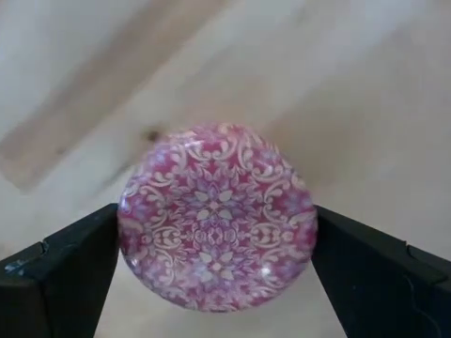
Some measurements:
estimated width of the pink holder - 5.7 centimeters
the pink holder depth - 8.7 centimeters
